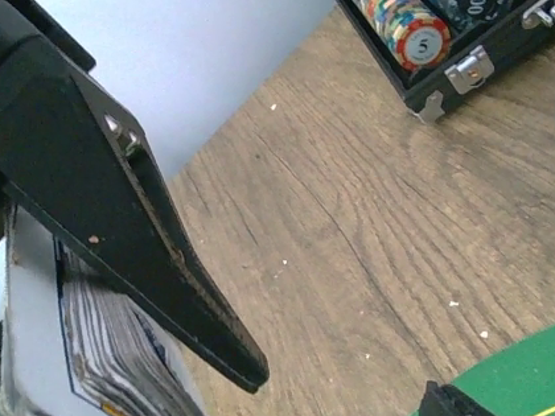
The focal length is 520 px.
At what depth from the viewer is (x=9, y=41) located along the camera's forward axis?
8.1 centimetres

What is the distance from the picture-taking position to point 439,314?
304mm

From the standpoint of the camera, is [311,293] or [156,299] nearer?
[156,299]

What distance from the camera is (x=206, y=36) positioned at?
593 mm

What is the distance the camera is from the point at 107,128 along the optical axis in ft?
0.307

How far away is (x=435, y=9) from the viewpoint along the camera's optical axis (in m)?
0.390

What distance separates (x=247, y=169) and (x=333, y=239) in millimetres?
151

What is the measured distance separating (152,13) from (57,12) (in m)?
0.097

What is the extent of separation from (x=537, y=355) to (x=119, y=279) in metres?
0.236

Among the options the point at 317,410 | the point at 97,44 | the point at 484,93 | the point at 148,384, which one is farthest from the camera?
the point at 97,44

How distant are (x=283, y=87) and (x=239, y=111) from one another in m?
0.060

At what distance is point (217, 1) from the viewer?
575 millimetres

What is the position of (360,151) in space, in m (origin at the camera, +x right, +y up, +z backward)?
(0.066, 0.045, -0.417)

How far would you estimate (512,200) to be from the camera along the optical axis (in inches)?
12.24

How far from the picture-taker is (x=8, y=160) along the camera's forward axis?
83 mm

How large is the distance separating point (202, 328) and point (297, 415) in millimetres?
257

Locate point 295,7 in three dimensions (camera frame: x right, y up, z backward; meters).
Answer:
(0.020, 0.231, -0.604)

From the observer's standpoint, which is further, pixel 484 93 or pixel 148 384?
pixel 484 93

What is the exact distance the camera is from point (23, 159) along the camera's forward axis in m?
0.084

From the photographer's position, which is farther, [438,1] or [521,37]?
[438,1]

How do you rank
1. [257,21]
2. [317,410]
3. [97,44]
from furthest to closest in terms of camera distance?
[257,21] > [97,44] > [317,410]

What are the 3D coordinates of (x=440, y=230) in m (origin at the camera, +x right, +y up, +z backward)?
(0.104, -0.015, -0.332)

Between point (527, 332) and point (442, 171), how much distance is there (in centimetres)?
12.7
